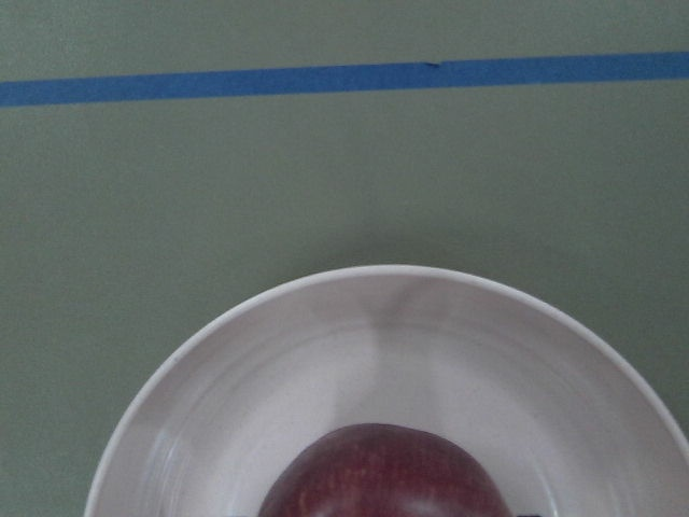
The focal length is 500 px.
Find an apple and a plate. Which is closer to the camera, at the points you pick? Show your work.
Apple: at (367, 469), depth ≈ 12.9 cm
Plate: at (450, 354), depth ≈ 17.2 cm
Compare the depths: 12.9 < 17.2
Answer: apple
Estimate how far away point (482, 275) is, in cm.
18.2
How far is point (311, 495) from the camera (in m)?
0.131
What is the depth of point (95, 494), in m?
0.163
